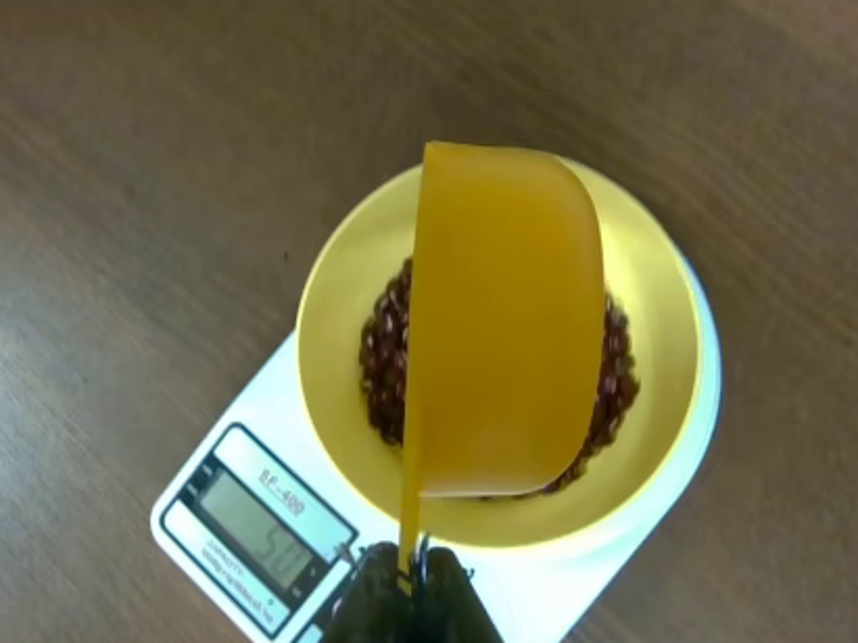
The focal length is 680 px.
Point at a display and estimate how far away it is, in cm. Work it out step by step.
Location: (232, 508)
Endpoints: (211, 489), (299, 573)
Apparent size = √((299 − 211)² + (573 − 489)²) = 122 px
True size ≈ 4.9 cm
Distance from the camera = focal length × true size / apparent size = 680 × 4.9 / 122 = 27.3 cm
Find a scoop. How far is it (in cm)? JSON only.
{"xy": [506, 255], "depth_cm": 10.8}
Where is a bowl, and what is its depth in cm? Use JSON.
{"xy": [547, 518], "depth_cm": 20.4}
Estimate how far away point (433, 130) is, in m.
0.308
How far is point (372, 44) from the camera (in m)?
0.321
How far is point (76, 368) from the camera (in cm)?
31.2
